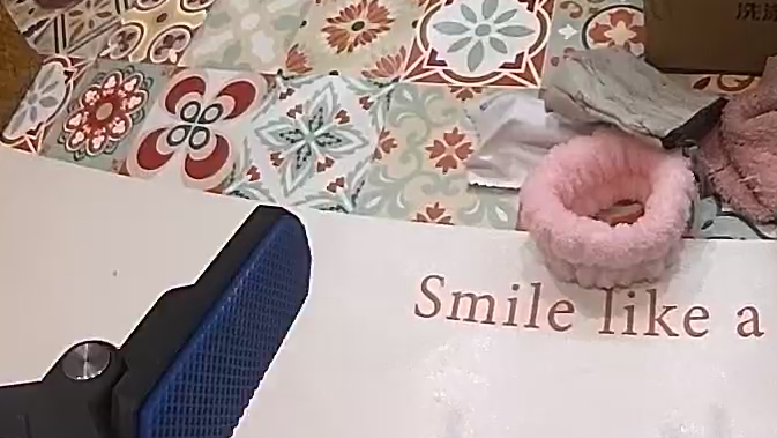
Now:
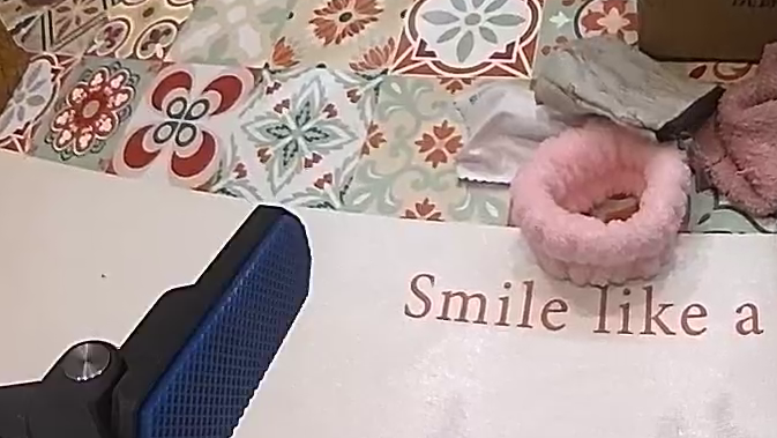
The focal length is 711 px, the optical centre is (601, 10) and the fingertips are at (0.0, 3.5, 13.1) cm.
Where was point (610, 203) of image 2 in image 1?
[616, 208]
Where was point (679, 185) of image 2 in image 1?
[683, 191]
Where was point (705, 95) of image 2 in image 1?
[709, 105]
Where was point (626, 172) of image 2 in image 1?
[632, 178]
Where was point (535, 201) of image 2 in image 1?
[543, 205]
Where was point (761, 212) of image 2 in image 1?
[762, 218]
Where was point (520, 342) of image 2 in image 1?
[527, 342]
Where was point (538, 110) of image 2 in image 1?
[547, 118]
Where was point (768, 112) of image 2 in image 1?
[770, 122]
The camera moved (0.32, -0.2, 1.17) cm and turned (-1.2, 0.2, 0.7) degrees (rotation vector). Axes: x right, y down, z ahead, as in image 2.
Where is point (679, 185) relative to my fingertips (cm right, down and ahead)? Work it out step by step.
In image 1: (683, 191)
Lens distortion: small
Without the rotation = (683, 191) rotated by (1.2, -0.2, -0.7) degrees = (682, 174)
Shift in y = 174 - 185 = -11 px
Pixels from centre = 174 - 10 = 164 px
Depth = (focal length · move down - pixels from centre · move ahead) / shift = (711 · (-0.2) - 164 · 1.17) / (-11) = (-142.2 - 191.88) / (-11) = -334.08 / (-11) = 30.4 cm
Right of the camera ≈ 3.4 cm
Down from the camera ≈ 7.7 cm
Offset = (right, down, depth) - fingertips = (3.4, 7.7, 30.4) - (0.0, 3.5, 13.1) = (3.4, 4.2, 17.3) cm
Would closing now pinch that exact spot? no
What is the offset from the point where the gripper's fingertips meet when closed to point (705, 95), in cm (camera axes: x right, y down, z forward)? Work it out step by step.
In image 1: (709, 105)
Lens distortion: small
Without the rotation = (709, 105) rotated by (1.2, -0.2, -0.7) degrees = (707, 89)
Shift in y = 89 - 95 = -6 px, too small to triangulate
Estimated depth ≈ 36.9 cm
Right of the camera = (x - centre x) · depth / focal length = (705 - 601) · 36.9 / 711 = 5.4 cm
Down from the camera = (y - centre y) · depth / focal length = (95 - 10) · 36.9 / 711 = 4.4 cm
Offset = (right, down, depth) - fingertips = (5.4, 4.4, 36.9) - (0.0, 3.5, 13.1) = (5.4, 0.9, 23.8) cm
Would closing now pinch that exact spot? no
